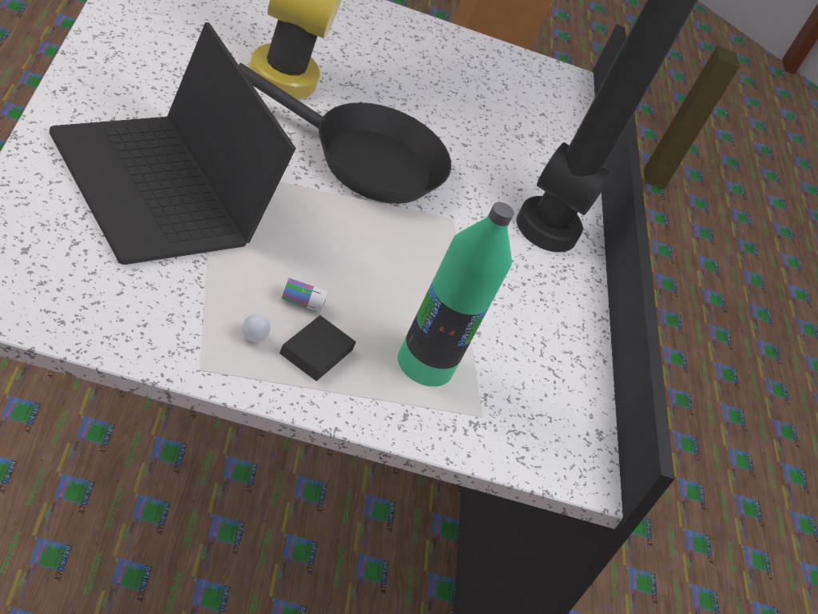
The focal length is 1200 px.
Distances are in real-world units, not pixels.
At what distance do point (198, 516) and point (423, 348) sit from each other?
85.4 centimetres

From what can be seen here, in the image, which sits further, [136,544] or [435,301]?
[136,544]

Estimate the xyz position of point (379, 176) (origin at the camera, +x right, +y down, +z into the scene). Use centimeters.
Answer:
(-5.0, -22.5, 205.8)

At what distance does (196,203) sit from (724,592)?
1.54 metres

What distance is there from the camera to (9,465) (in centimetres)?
228.8

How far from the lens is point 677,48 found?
4477mm

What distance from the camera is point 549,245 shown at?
206.0 centimetres

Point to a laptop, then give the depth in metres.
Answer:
(182, 164), 1.894 metres

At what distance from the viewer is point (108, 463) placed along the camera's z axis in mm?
2365

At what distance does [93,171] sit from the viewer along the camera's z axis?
1.81 m

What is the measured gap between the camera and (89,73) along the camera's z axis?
200.0cm

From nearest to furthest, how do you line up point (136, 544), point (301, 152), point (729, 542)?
point (301, 152) < point (136, 544) < point (729, 542)

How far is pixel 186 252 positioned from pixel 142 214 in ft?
0.30

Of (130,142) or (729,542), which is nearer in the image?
(130,142)

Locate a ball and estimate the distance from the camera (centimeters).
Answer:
[256, 328], 166.7 centimeters

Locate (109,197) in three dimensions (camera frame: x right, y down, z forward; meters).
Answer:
(-0.448, -0.163, 1.785)

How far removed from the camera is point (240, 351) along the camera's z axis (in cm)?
167.3

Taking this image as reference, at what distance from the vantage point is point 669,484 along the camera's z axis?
5.310ft

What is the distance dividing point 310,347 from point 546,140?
840 millimetres
